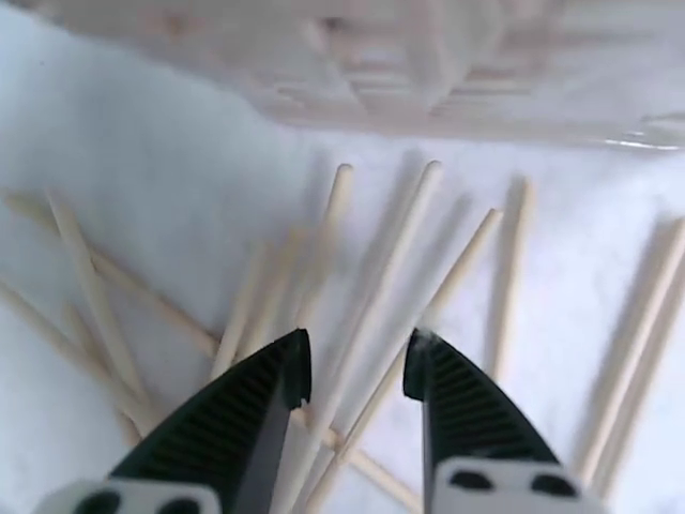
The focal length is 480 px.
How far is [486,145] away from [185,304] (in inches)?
3.99

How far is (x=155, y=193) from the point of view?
0.466 feet

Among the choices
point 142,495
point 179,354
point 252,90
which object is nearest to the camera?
point 142,495

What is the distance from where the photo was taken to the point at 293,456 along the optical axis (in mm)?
168

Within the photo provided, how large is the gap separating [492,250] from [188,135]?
9.1 cm

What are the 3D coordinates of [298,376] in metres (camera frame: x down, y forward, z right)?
(0.030, 0.120, -0.014)

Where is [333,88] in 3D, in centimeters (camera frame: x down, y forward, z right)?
(-4.4, 12.6, -0.5)

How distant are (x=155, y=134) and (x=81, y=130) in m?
0.02

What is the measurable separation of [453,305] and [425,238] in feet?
0.07

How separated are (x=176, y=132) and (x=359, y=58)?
55mm

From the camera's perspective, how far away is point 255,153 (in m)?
0.13

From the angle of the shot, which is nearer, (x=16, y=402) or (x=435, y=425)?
(x=435, y=425)

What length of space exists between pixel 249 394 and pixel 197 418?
12 mm

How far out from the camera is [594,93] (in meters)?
0.12

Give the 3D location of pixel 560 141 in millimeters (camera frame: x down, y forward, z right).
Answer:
(-29, 124, 53)

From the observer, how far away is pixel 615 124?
12.1cm

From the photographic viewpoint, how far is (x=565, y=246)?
132 mm

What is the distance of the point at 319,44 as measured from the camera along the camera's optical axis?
12.2 centimetres

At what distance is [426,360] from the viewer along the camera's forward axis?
0.11 m

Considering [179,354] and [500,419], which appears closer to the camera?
[500,419]

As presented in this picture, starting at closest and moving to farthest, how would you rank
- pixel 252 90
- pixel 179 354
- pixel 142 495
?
pixel 142 495, pixel 252 90, pixel 179 354

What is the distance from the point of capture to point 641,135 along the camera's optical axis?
121 mm

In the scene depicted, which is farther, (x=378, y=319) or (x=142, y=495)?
(x=378, y=319)
